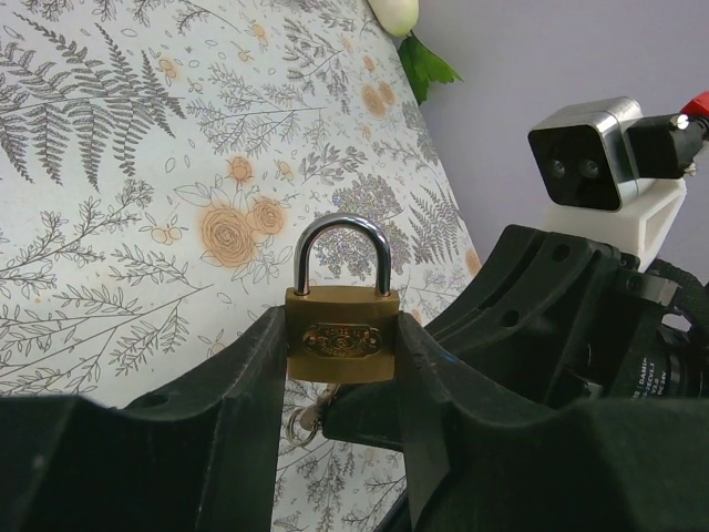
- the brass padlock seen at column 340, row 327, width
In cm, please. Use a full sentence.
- Width-wise, the brass padlock seen at column 340, row 327 comes in at 3.6 centimeters.
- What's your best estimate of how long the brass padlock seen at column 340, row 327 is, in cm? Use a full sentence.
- The real-world length of the brass padlock seen at column 340, row 327 comes to approximately 5.2 centimeters.
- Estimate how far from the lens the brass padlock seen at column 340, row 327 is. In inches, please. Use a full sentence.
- The brass padlock seen at column 340, row 327 has a depth from the camera of 5.3 inches.
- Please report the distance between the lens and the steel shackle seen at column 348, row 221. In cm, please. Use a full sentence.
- Measured from the camera, the steel shackle seen at column 348, row 221 is 13.1 centimeters away.
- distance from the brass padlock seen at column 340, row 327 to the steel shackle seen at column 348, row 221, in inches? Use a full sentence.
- A string stretched from the brass padlock seen at column 340, row 327 to the steel shackle seen at column 348, row 221 would measure 1.3 inches.
